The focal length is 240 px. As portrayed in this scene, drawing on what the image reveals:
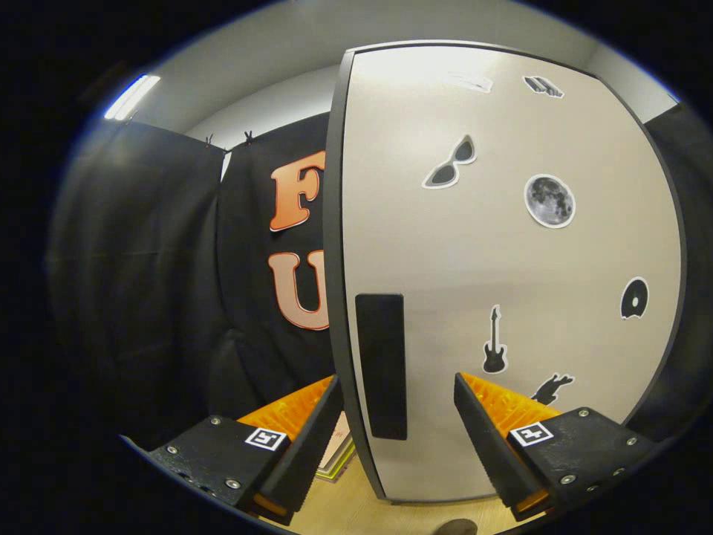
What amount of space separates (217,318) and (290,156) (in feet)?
2.589

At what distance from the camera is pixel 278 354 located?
35.11 inches

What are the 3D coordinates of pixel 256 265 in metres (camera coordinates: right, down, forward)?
(-0.390, -0.011, 0.890)

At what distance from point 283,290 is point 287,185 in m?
0.440

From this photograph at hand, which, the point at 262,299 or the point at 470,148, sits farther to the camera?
the point at 262,299

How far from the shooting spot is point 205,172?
2.836 ft

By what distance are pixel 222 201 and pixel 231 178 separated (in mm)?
127

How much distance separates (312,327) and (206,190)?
820 millimetres

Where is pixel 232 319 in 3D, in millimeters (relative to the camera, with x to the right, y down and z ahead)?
(-524, 233, 897)

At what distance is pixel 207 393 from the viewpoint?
0.758 m

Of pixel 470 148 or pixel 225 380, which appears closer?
pixel 470 148

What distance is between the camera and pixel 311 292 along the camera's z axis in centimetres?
80.7

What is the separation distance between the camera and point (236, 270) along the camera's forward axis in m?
0.904

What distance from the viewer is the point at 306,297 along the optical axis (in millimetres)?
815

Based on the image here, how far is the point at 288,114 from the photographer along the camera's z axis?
896mm

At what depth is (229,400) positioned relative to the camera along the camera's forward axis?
0.795 m

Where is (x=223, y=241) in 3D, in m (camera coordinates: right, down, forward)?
(-0.565, -0.130, 0.916)

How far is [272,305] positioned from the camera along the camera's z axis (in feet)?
2.861

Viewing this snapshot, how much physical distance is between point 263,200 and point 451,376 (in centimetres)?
93.2

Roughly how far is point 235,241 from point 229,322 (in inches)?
14.68

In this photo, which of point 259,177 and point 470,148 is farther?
point 259,177
